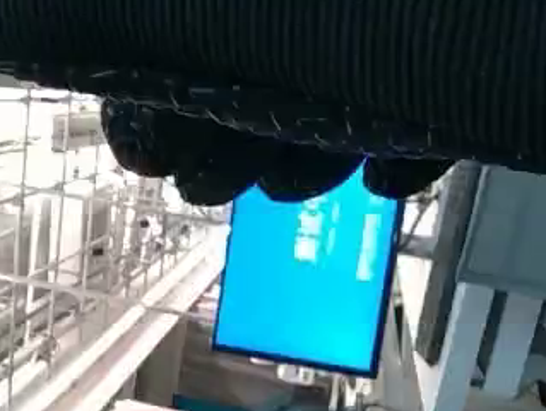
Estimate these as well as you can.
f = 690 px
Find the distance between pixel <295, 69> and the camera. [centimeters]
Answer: approximately 6.5 cm
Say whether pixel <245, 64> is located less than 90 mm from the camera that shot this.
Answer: yes
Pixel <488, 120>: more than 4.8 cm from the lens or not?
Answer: yes
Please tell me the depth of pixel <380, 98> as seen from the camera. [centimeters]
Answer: approximately 6.4 cm
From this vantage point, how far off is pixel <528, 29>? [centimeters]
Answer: approximately 6.0 cm
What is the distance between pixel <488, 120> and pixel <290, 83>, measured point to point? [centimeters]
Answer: approximately 1.8 cm
